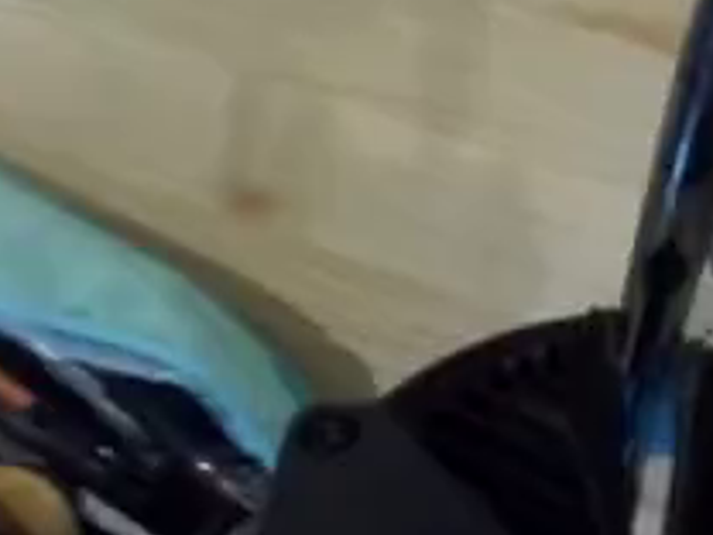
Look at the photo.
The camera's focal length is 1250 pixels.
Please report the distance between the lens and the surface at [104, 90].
41.7 cm
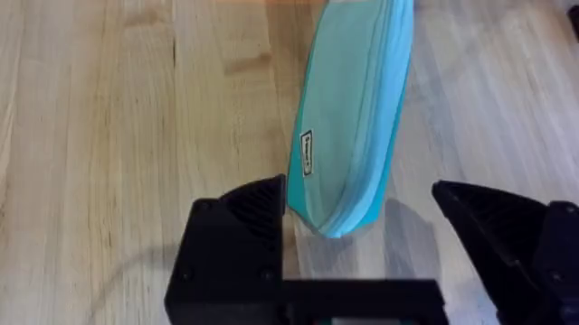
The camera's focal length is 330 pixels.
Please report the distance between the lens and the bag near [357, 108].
20.0 cm
